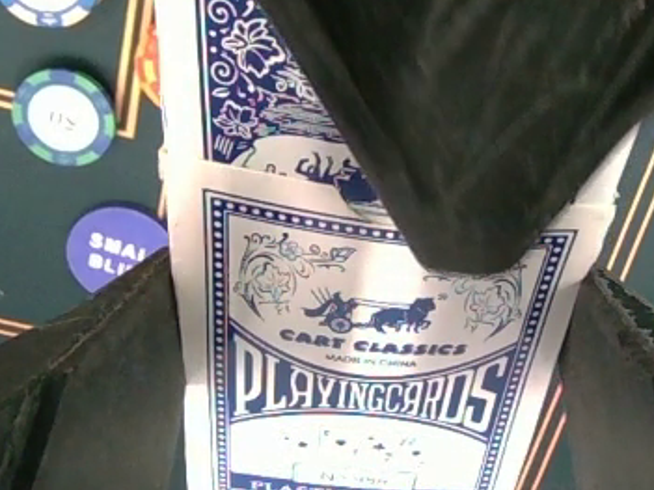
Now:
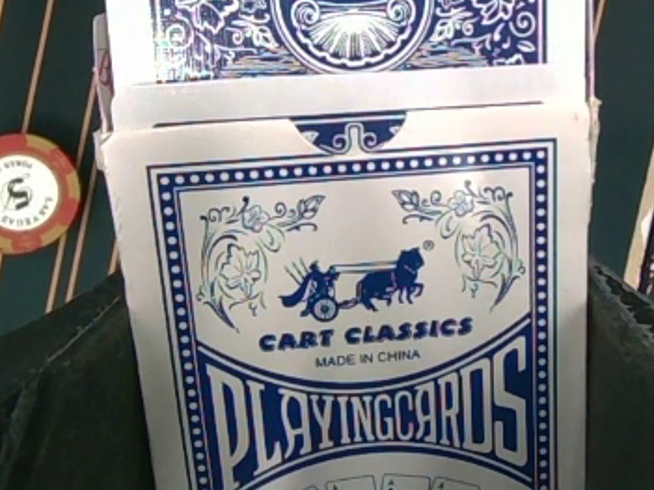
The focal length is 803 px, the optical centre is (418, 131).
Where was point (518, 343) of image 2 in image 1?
moved
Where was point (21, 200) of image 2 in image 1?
hidden
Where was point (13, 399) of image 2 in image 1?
on the gripper
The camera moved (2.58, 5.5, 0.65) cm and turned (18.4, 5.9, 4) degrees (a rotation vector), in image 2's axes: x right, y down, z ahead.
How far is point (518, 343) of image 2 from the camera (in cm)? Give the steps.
Same point in image 1: it moved, so can't triangulate
Depth ~ 11.3 cm
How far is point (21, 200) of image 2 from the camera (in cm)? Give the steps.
Same point in image 1: hidden, so can't triangulate
Depth ~ 26.9 cm
